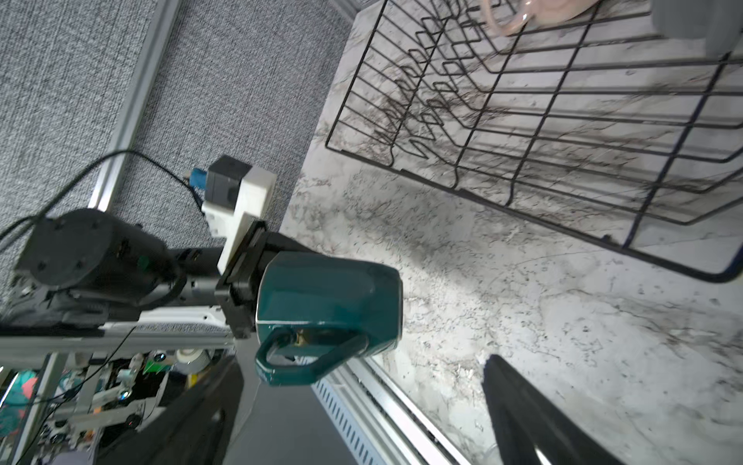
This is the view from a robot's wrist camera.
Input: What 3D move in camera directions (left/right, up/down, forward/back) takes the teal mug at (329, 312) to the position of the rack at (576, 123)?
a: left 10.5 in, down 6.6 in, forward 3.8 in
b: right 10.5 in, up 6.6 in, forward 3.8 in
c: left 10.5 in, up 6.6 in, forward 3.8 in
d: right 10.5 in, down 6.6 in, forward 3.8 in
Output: b: right 10.5 in, up 6.6 in, forward 3.8 in
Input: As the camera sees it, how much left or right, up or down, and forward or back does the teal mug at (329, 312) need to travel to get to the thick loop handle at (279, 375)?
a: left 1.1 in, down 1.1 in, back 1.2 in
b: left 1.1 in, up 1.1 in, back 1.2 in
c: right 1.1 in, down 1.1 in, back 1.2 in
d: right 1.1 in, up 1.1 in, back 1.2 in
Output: a: left 1.1 in, down 1.1 in, back 1.2 in
